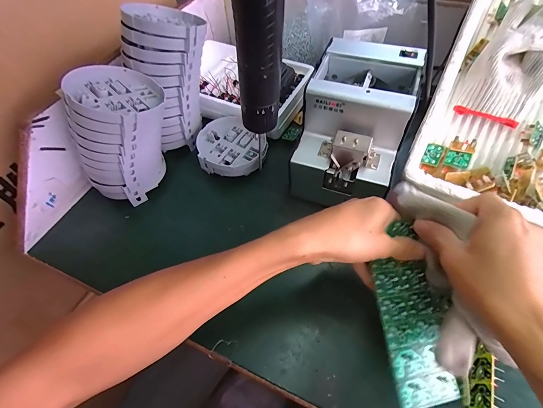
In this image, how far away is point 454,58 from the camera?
0.372 metres

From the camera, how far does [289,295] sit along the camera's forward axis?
0.373m

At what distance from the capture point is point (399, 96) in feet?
1.062

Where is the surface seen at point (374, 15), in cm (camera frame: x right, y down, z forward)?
(16.0, -29.3, 45.6)

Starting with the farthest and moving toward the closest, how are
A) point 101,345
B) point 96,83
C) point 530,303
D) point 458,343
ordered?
point 96,83
point 458,343
point 101,345
point 530,303

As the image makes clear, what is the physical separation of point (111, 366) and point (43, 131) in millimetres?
294

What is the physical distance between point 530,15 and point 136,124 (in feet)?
1.702

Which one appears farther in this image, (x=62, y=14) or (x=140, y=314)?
(x=62, y=14)

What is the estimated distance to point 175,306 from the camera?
23.0 centimetres

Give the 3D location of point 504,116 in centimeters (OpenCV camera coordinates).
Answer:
(30.5, -11.4, 38.3)

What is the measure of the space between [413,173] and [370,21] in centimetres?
27.2

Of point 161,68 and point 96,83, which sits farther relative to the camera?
point 161,68

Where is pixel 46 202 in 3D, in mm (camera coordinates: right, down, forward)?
(-299, -2, 390)

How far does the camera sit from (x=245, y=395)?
17.83 inches

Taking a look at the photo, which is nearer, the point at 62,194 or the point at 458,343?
the point at 458,343

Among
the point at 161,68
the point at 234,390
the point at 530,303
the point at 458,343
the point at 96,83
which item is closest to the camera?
the point at 530,303

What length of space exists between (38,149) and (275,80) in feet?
1.035

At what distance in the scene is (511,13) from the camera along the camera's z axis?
396 millimetres

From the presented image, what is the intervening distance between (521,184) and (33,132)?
1.961 ft

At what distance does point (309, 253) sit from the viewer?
0.237 metres

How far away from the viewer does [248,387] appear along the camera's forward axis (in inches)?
18.23

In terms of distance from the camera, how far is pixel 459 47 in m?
0.372

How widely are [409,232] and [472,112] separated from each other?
22.1 cm
